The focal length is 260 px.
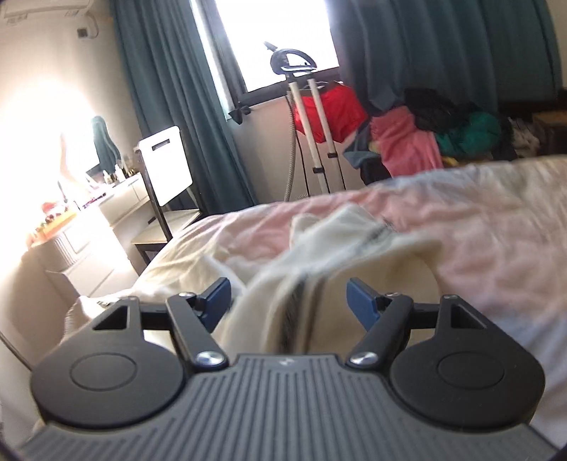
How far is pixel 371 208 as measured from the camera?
513 millimetres

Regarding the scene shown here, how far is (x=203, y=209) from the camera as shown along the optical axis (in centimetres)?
175.9

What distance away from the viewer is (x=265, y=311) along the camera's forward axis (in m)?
0.253

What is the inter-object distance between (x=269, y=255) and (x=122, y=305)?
42.1 centimetres

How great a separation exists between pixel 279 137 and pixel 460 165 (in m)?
1.165

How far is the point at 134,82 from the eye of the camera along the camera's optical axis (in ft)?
5.340

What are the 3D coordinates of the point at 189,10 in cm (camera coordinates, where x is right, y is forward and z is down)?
(-69.2, 130.3, -146.7)

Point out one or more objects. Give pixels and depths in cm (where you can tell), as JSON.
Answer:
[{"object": "bedspread", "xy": [496, 231], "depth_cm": 34.8}, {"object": "blurred cream garment", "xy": [319, 255]}, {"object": "white-backed chair", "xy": [165, 170], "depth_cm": 128.7}, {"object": "garment steamer stand", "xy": [303, 120], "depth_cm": 105.7}, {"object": "cluttered dresser", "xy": [89, 220], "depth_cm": 102.6}]

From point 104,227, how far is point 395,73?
177.9cm

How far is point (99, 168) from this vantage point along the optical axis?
4.780ft

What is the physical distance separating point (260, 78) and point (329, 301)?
70.36 inches

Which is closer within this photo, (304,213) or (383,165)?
(304,213)

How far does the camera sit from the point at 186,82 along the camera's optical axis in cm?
156.6

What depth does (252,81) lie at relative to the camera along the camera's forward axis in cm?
168.1

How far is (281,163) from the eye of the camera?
5.905ft

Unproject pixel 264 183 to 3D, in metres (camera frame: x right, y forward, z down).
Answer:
(-0.175, 1.913, -0.275)

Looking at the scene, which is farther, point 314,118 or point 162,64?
point 162,64

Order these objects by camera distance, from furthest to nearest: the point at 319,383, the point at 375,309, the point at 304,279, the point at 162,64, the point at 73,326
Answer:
1. the point at 162,64
2. the point at 73,326
3. the point at 304,279
4. the point at 375,309
5. the point at 319,383
